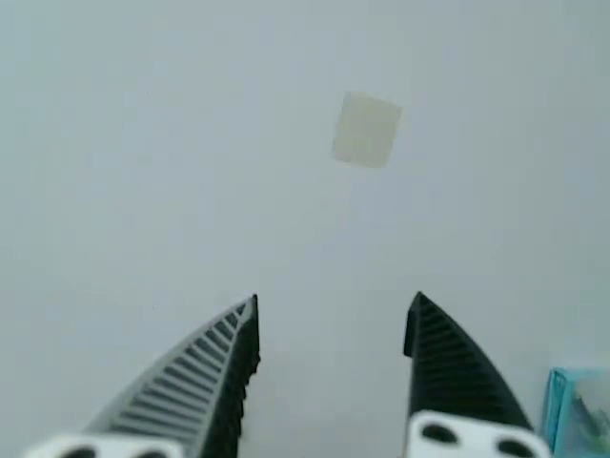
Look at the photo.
How far does the spot at (526,365) sit from the wall at (144,143), in metres? Roughly is fine. Reply in plain English.
=> Roughly 0.48 metres.
what is distance between the spot at (312,200) and the spot at (252,169)
(in metres) Roughly is fine. Reply in plain English.
=> About 0.06 metres, straight-line.
What's the depth to the wall at (144,143), in metres? Roughly is fine. Reply in plain English.
=> Maybe 0.33 metres.
please estimate depth for the spot at (97,15)
(in metres) Roughly is fine. Reply in plain English.
=> Around 0.29 metres.
I'm trying to tell which is farther from the camera, the spot at (526,365) or the spot at (252,169). Reply in plain English.
=> It's the spot at (526,365).
Is the distance from the camera to the spot at (312,200) smaller than the distance from the camera to the spot at (65,136)?
=> no
At what distance from the camera does the spot at (220,46) appear, in metres? Roughly is fine. Reply in plain English.
=> Roughly 0.32 metres from the viewpoint.
